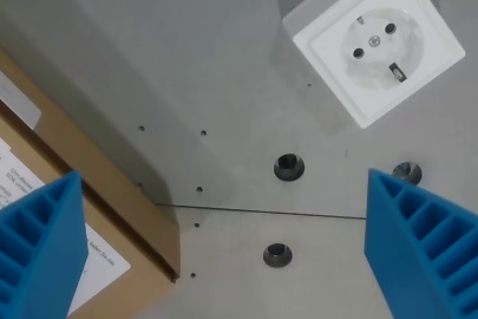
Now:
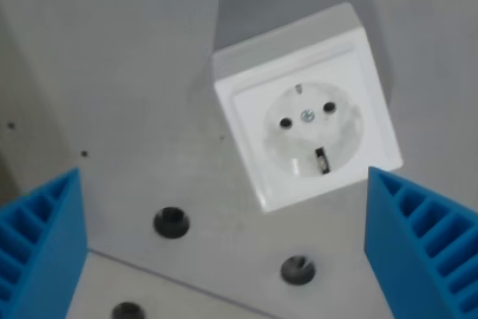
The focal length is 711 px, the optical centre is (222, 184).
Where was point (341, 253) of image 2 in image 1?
[438, 149]
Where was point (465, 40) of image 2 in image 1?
out of view
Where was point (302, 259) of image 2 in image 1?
[408, 165]
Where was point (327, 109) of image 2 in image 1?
[388, 30]
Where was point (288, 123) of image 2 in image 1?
[360, 52]
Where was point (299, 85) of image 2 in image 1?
[360, 17]
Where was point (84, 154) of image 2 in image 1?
[203, 132]
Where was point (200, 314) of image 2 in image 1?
[334, 237]
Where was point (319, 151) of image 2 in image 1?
[392, 66]
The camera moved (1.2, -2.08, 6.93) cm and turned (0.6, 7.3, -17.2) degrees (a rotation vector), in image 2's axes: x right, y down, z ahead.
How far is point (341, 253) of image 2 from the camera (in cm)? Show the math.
Same point in image 1: (438, 149)
Lens distortion: small
With the camera's turn undone = (438, 149) rotated by (-0.6, -7.3, 17.2) degrees = (343, 208)
Parallax in y = 208 − 253 = -45 px
Pixels from centre = 208 − 184 = 24 px
Depth = (focal length × move down − pixels from centre × move ahead) ÷ parallax = (711 × (-2.08) − 24 × 6.93) ÷ (-45) = (-1478.88 − 166.32) ÷ (-45) = -1645.2 ÷ (-45) = 36.6 cm
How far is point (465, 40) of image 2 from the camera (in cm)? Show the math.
Same point in image 1: out of view, so can't triangulate
Depth by eye ≈ 31.7 cm
